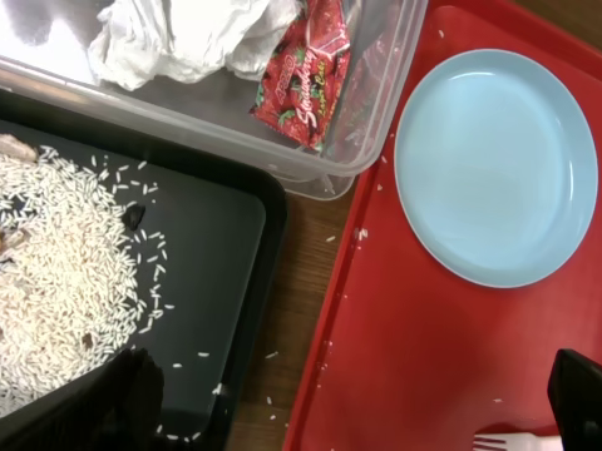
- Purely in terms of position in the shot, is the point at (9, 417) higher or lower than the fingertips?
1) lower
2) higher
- 1
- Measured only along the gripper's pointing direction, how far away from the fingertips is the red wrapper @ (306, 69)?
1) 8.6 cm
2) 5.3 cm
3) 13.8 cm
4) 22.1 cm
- 4
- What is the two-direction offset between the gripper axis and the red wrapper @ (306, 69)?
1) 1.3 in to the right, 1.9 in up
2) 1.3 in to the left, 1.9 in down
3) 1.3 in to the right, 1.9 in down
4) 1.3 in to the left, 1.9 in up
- 4
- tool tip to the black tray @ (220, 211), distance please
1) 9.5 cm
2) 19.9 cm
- 2
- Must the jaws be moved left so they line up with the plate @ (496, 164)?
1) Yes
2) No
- 2
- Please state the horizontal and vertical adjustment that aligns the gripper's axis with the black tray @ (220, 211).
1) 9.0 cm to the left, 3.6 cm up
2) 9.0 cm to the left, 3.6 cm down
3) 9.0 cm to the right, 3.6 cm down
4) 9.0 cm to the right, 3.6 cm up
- 2
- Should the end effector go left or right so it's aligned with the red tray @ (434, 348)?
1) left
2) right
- 2
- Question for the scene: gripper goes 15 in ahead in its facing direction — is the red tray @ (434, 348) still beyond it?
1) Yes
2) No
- 2
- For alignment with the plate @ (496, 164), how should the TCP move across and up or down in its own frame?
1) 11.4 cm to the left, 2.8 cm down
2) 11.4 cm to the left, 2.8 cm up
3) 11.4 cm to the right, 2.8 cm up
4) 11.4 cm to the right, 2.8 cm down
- 4
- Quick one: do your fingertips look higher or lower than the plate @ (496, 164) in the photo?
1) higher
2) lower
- 2
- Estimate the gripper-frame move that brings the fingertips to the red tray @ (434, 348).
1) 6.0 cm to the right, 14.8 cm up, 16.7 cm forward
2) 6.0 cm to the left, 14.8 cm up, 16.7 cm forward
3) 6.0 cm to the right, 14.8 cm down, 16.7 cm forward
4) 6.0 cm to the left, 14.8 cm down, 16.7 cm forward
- 3
